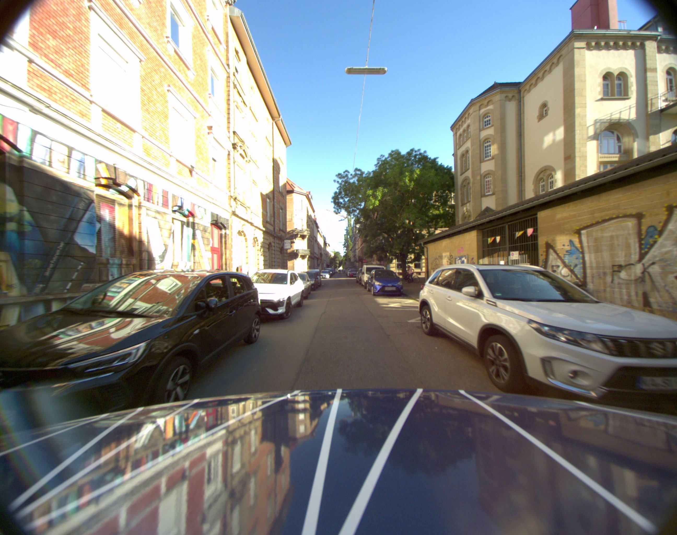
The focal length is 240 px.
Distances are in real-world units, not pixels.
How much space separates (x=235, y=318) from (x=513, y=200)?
69.2 ft

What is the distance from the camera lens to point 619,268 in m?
5.54

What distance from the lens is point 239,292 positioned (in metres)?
4.79

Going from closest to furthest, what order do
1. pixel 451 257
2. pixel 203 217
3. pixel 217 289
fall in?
pixel 217 289 < pixel 203 217 < pixel 451 257

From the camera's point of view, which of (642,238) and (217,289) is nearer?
(217,289)

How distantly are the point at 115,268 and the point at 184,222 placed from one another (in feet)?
11.7

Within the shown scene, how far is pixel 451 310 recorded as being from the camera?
410 cm

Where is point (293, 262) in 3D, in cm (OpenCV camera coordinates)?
(-773, -123, 3948)

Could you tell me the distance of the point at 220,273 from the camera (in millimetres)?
12161

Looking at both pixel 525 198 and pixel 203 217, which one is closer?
pixel 203 217

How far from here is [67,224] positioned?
16.8ft

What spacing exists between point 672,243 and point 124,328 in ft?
30.2

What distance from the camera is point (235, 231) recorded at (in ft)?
42.6

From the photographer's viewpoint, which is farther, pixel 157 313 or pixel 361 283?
pixel 361 283

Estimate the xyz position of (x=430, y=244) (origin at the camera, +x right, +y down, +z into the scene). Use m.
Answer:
(6.55, -1.85, 17.12)

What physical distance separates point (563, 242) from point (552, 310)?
5338mm

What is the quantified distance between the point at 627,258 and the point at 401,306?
6700mm

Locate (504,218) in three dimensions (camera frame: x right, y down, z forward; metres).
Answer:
(6.03, -1.89, 8.69)

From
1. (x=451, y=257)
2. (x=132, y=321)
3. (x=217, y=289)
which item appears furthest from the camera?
(x=451, y=257)

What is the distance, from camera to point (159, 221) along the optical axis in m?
7.81

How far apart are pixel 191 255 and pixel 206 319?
7713mm

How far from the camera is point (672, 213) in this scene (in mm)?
4588

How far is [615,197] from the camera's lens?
556cm
